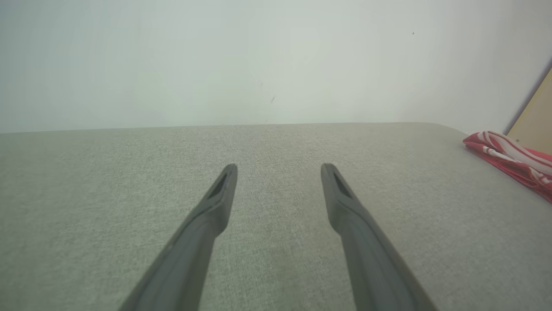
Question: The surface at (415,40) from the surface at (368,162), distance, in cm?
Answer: Approximately 52.8 centimetres

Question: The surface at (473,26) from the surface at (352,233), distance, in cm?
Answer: Approximately 91.4 centimetres

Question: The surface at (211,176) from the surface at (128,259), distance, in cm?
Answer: Approximately 9.8 centimetres

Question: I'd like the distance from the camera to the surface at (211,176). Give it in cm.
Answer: Approximately 20.9 centimetres

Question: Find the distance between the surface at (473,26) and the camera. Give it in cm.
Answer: Approximately 61.2 centimetres

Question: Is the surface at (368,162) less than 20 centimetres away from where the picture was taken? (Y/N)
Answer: N

